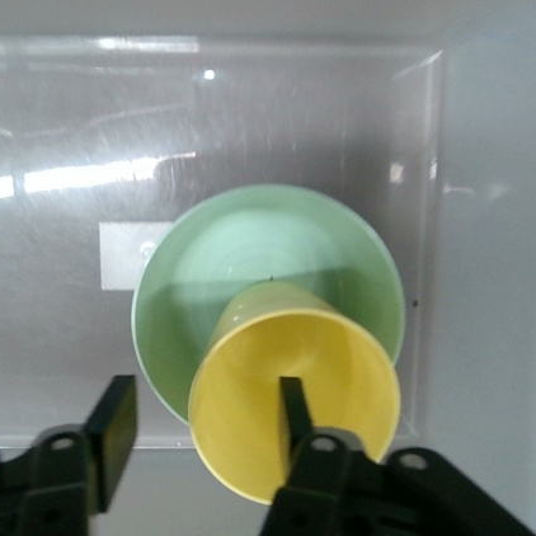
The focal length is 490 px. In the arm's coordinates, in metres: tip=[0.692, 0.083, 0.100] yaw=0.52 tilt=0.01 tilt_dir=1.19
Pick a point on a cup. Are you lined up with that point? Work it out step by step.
Cup: pixel (276, 329)
Where the gripper would land: (208, 395)
Offset right in the image ≈ 0.031 m
Offset up in the image ≈ 0.006 m
Image right, in the arm's axes = (cos(yaw), sin(yaw)) = (cos(0.52), sin(0.52)) = (0.868, 0.497)
Image up, in the arm's axes = (-sin(yaw), cos(yaw)) = (-0.497, 0.868)
Move = offset right × image right + offset up × image up = 0.031 × (0.868, 0.497) + 0.006 × (-0.497, 0.868) = (0.024, 0.021) m
New position = tip + move = (0.692, 0.083) + (0.024, 0.021) = (0.716, 0.104) m
Length of the move = √(0.024² + 0.021²) = 0.032 m
Lined up (within 0.02 m)? 0.032 ≥ 0.02, so no
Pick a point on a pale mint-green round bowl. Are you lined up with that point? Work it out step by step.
Pale mint-green round bowl: pixel (253, 234)
Where the gripper would land: (208, 395)
Offset right in the image ≈ 0.021 m
Offset up in the image ≈ 0.056 m
Image right, in the arm's axes = (cos(yaw), sin(yaw)) = (cos(0.52), sin(0.52)) = (0.868, 0.497)
Image up, in the arm's axes = (-sin(yaw), cos(yaw)) = (-0.497, 0.868)
Move = offset right × image right + offset up × image up = 0.021 × (0.868, 0.497) + 0.056 × (-0.497, 0.868) = (-0.010, 0.059) m
New position = tip + move = (0.692, 0.083) + (-0.010, 0.059) = (0.682, 0.142) m
Length of the move = √((-0.010)² + 0.059²) = 0.060 m
Lined up (within 0.02 m)? 0.060 ≥ 0.02, so no
